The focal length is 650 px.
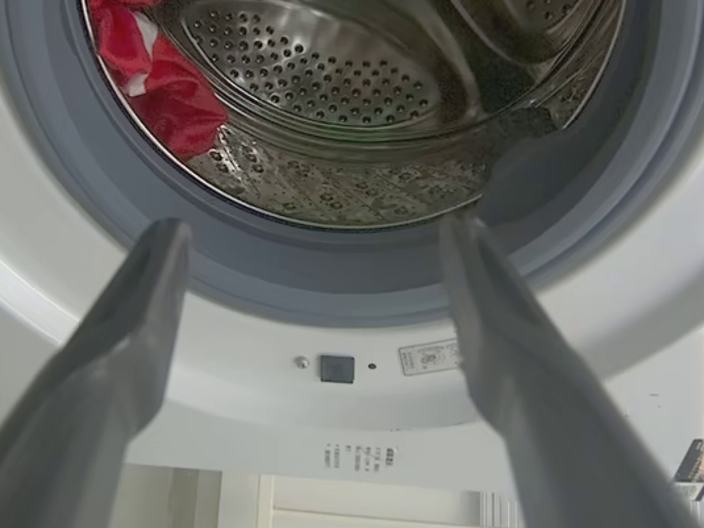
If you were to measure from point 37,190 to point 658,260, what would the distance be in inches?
13.59

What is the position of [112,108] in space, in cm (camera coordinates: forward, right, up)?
(39.2, -15.0, 9.7)

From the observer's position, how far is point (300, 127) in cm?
75.0

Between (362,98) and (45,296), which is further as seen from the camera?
(362,98)

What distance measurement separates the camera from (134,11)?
425mm

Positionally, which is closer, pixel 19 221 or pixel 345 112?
pixel 19 221

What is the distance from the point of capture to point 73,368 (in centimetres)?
8.2

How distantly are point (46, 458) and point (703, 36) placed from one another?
30.9cm

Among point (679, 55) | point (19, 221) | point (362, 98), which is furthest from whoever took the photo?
point (362, 98)

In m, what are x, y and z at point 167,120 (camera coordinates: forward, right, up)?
(0.483, -0.141, 0.109)

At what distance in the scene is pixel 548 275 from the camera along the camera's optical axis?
1.207ft

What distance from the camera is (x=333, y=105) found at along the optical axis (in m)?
0.733

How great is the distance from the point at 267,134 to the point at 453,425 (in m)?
0.429

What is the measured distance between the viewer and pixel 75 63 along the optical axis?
0.347 meters

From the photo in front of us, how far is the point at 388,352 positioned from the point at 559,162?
15.5 cm

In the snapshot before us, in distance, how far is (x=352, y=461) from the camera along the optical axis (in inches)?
17.84

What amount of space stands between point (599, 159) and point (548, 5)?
1.165 feet

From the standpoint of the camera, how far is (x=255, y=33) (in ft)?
2.236

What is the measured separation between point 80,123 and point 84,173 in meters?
0.027

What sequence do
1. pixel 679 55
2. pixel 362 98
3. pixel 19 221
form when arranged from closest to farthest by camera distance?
pixel 679 55
pixel 19 221
pixel 362 98

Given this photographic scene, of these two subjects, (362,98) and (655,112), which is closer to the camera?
(655,112)

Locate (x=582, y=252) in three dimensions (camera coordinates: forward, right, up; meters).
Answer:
(0.356, 0.124, 0.007)

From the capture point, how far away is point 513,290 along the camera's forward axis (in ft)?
0.292
